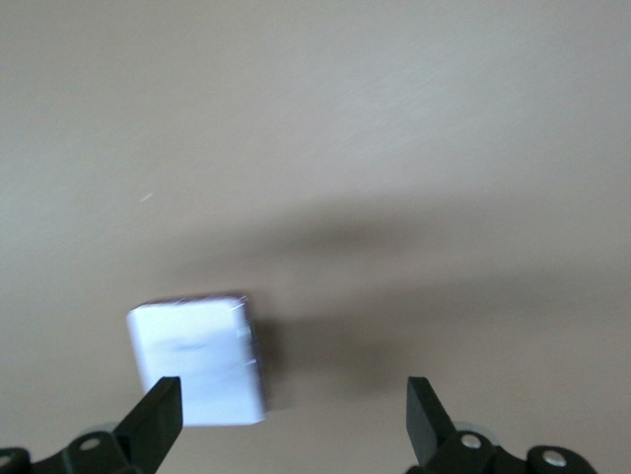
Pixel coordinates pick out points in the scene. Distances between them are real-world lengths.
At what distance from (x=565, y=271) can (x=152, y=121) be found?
0.262m

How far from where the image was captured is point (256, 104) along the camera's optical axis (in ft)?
0.734

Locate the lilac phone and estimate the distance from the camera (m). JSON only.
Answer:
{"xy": [199, 360], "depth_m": 0.241}

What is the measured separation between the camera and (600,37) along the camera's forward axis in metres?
0.198

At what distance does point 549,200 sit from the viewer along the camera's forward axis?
21.6cm

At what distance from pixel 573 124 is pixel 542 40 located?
48mm

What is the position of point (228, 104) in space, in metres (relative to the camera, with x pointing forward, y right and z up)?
(0.226, -0.053, 0.081)

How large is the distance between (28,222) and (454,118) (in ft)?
0.918

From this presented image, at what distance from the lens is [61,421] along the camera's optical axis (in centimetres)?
28.1

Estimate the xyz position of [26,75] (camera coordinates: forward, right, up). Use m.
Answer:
(0.235, -0.181, 0.103)

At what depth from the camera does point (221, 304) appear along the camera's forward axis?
9.11 inches

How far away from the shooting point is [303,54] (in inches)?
8.48

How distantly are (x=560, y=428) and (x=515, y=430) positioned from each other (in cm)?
2.7

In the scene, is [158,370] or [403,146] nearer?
[403,146]

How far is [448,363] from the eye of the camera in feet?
0.786

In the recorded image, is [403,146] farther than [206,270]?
No

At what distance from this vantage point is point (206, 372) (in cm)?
24.2
